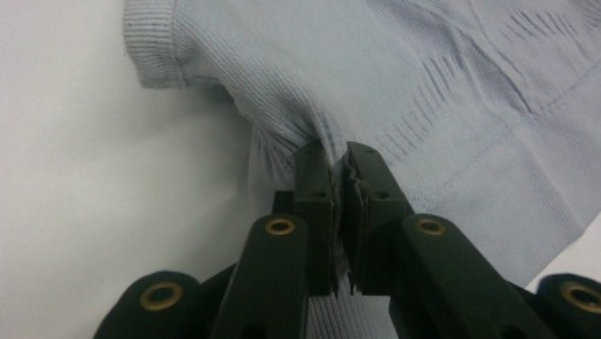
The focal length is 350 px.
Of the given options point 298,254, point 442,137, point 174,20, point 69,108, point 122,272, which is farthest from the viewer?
point 442,137

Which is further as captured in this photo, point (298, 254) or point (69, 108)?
point (69, 108)

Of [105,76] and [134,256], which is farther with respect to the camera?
[105,76]

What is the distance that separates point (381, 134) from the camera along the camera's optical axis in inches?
6.23

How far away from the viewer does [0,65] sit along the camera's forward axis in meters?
0.15

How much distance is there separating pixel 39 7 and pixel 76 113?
72 millimetres

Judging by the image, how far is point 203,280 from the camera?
12.6 cm

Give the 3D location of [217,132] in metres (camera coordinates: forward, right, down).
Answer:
(0.155, -0.037, -0.017)

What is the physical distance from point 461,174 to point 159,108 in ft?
0.47

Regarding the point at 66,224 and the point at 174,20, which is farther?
the point at 66,224

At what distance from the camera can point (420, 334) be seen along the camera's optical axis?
0.07m

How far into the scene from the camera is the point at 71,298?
4.63 inches

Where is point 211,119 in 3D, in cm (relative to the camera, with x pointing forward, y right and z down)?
(15.8, -4.0, -2.3)

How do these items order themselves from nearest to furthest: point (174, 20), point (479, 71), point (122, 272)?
1. point (174, 20)
2. point (122, 272)
3. point (479, 71)

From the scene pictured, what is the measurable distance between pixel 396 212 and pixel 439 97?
0.12 metres

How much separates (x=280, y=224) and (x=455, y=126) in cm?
13.6

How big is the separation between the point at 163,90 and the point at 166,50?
60 mm

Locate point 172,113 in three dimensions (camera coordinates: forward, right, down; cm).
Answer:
(15.7, -5.7, -2.5)

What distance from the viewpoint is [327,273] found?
3.22 inches

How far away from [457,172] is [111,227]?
5.95 inches

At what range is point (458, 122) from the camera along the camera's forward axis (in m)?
0.18

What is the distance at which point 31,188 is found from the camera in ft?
0.43

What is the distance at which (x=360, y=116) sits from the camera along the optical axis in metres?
0.15
